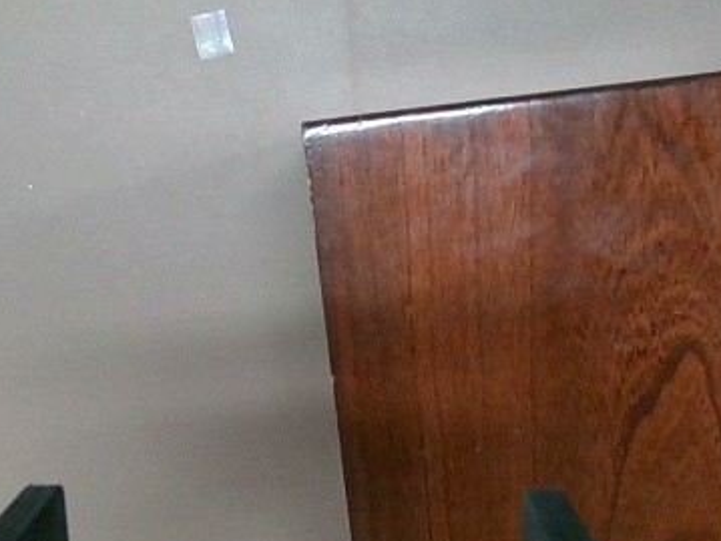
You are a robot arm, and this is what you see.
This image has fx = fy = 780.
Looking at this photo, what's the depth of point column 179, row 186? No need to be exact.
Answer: 53 cm
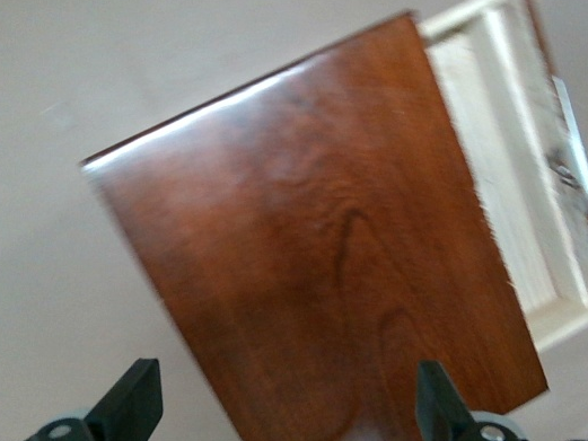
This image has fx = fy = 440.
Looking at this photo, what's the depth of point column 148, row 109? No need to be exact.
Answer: 50 cm
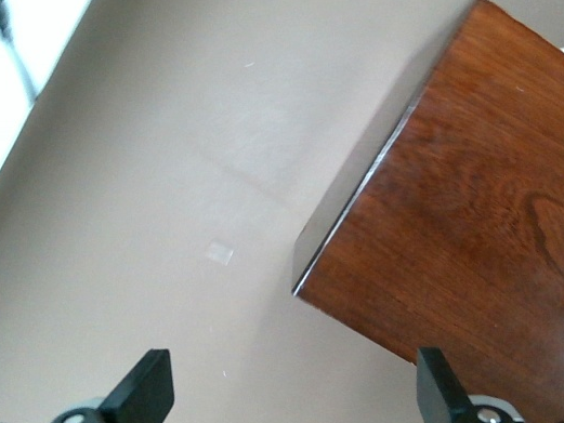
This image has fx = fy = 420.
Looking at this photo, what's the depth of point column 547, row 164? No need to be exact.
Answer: 30 cm
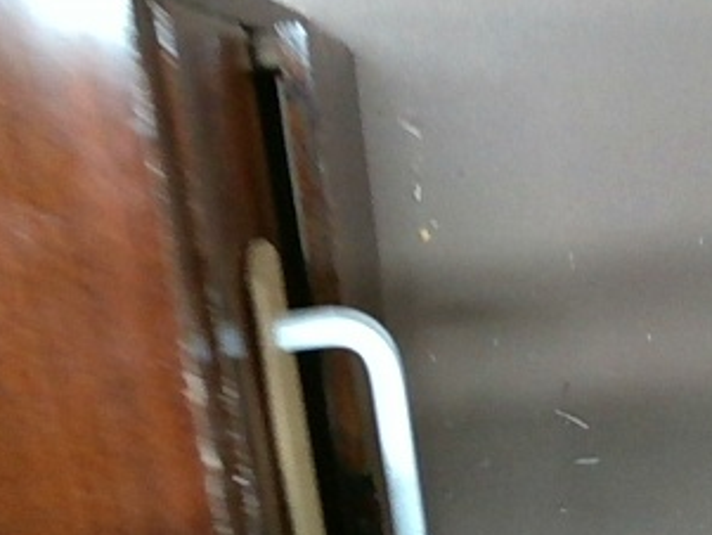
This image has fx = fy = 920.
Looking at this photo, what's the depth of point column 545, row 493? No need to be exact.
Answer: 41 cm
